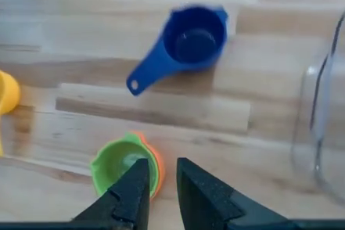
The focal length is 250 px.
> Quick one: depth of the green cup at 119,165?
That's 335 millimeters.
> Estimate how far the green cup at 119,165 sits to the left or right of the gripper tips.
Looks like 39 millimeters to the left.
